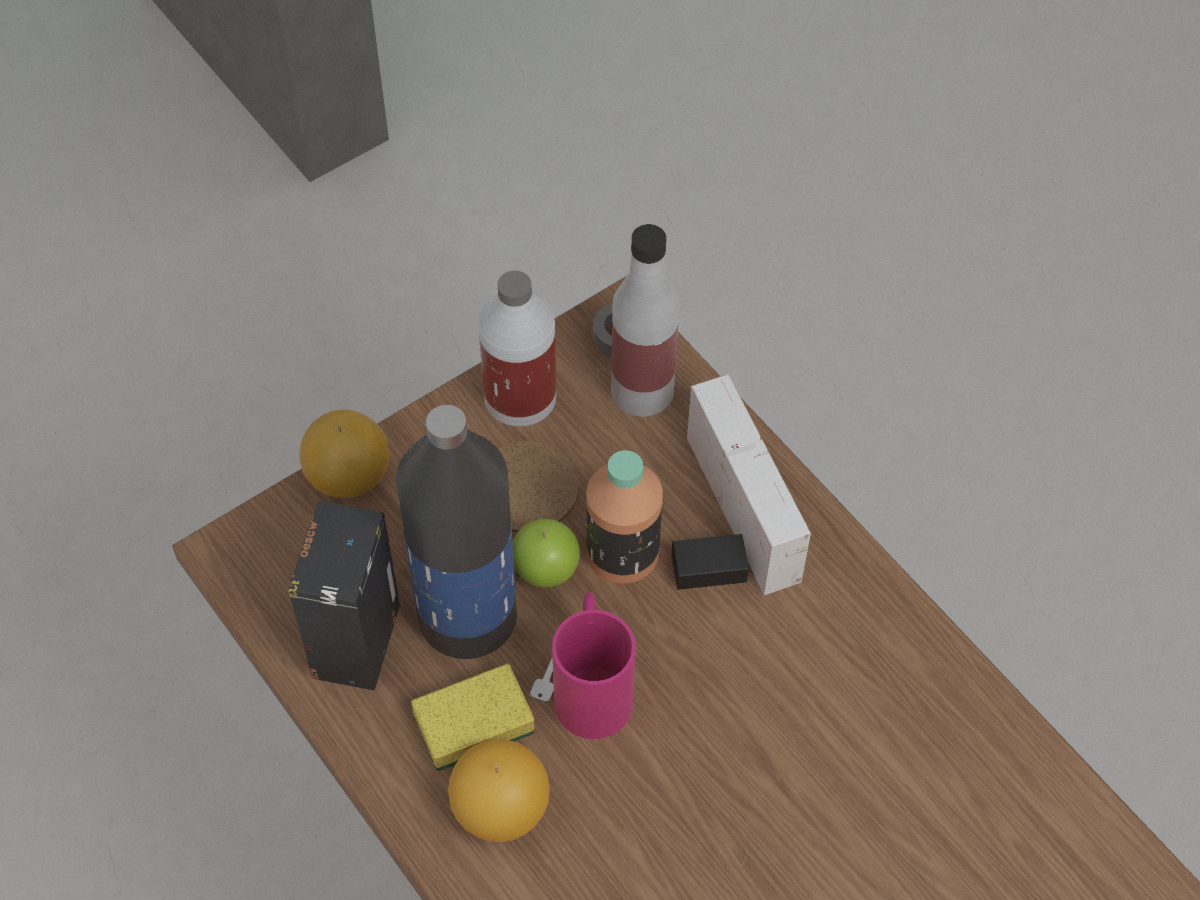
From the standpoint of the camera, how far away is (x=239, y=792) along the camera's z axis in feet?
8.010

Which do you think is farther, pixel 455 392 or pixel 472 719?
pixel 455 392

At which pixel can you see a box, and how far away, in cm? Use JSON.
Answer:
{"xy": [345, 594], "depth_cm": 154.5}

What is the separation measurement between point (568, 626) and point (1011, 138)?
1709 mm

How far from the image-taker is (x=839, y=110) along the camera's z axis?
3.069 metres

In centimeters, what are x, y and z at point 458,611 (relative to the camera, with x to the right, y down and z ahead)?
(-11.8, 13.5, 162.0)

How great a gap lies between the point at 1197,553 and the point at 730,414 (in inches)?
45.58

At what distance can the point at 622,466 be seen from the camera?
163.0 cm

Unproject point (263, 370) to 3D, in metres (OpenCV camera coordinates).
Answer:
(-0.485, -0.115, 2.792)

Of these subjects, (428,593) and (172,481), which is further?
(172,481)

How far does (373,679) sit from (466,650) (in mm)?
84

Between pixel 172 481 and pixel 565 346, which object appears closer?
pixel 565 346

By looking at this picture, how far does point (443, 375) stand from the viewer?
2789mm

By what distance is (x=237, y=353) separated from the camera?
2808 mm

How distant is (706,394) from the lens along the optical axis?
1740mm

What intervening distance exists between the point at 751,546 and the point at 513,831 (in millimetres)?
341

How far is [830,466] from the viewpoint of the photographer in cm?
270.9

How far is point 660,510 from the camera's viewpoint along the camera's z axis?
5.490 ft
